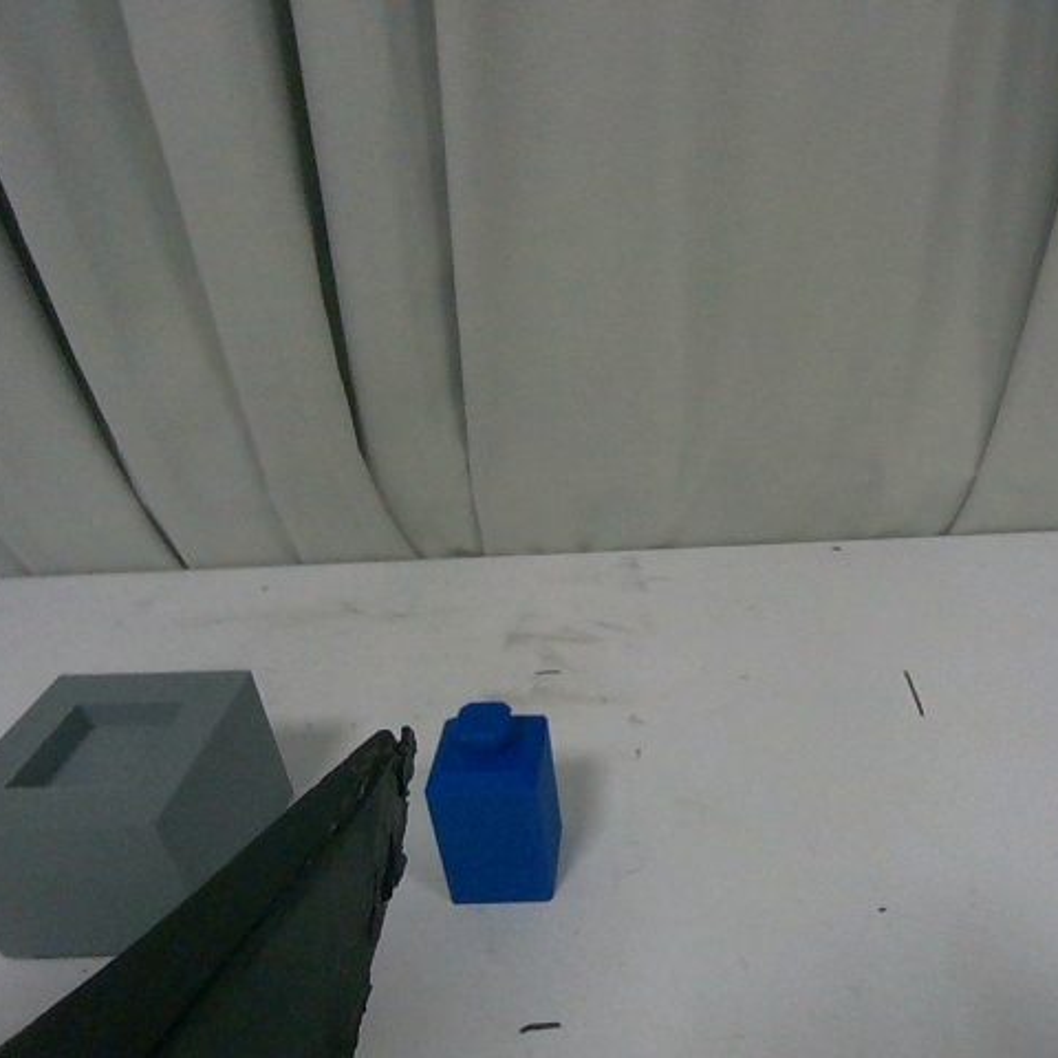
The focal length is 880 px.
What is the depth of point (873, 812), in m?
0.421
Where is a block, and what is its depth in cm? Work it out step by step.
Position in the image: (492, 792)
Endpoints: (427, 810), (557, 796)
Span in the image = sqrt((557 - 427)^2 + (810 - 796)^2) = 131 px
Physical span: about 5.3 cm
Depth = focal length * physical span / span in the image = 880 * 5.3 / 131 = 35.6 cm
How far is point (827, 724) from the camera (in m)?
0.475
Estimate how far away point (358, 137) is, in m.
0.437
